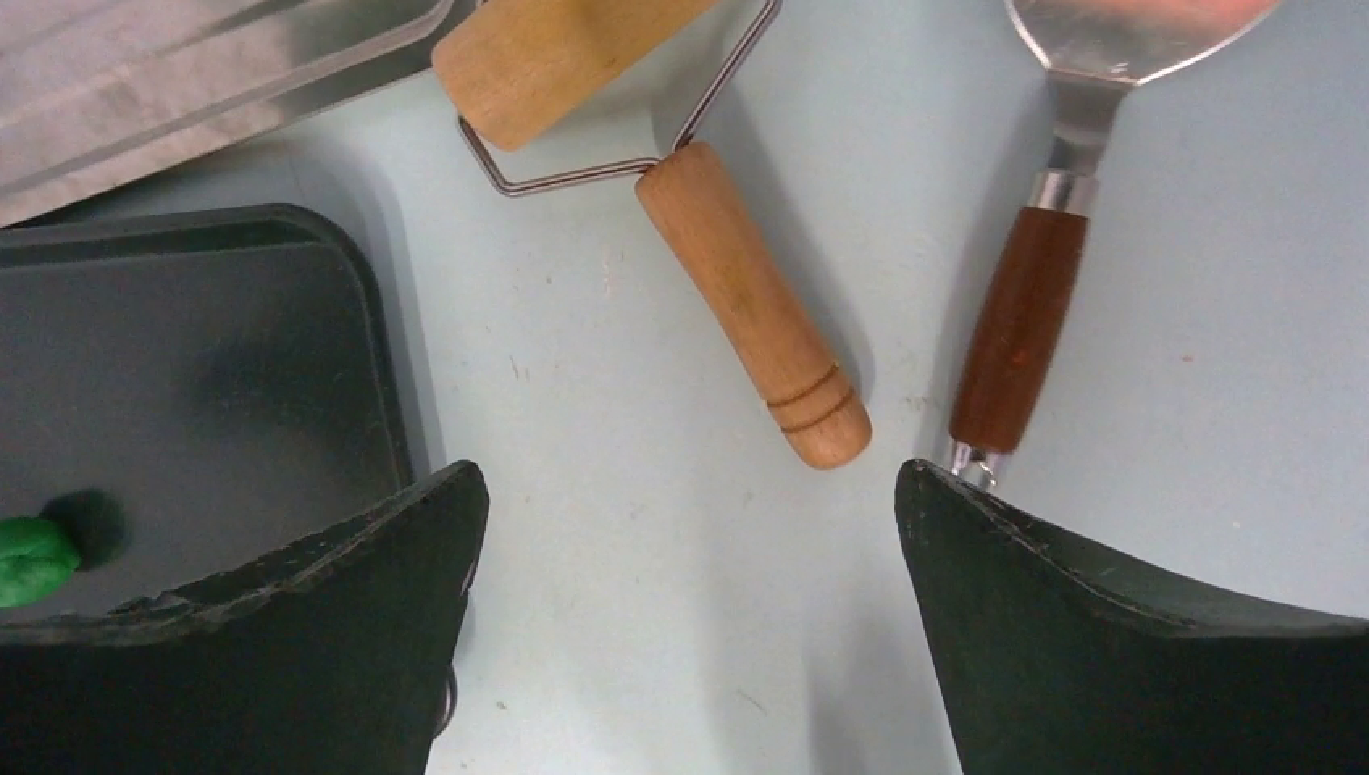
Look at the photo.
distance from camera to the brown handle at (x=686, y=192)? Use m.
0.217 m.

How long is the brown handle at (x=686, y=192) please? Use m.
0.115 m.

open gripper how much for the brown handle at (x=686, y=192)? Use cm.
2.5 cm.

